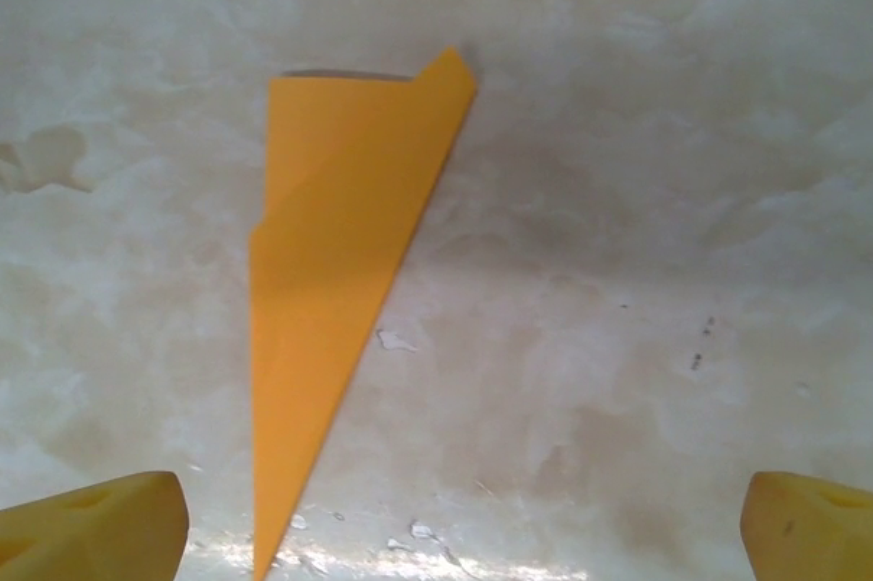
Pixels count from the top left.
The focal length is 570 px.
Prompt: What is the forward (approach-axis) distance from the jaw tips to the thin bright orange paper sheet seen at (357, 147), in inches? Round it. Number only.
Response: 6

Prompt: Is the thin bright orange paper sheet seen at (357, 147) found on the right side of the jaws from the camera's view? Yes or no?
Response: No

